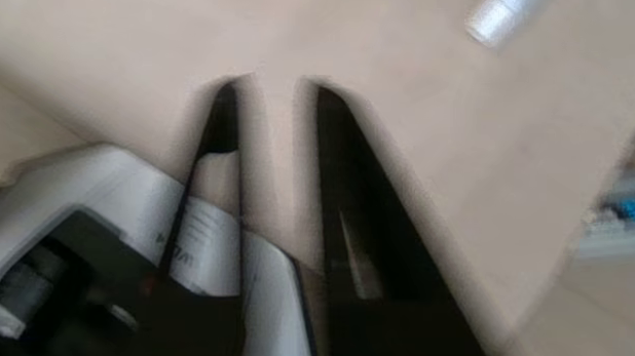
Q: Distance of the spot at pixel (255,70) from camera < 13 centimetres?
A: nope
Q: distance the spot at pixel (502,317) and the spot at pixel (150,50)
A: 16.1 centimetres
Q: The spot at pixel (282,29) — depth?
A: 24.7 centimetres
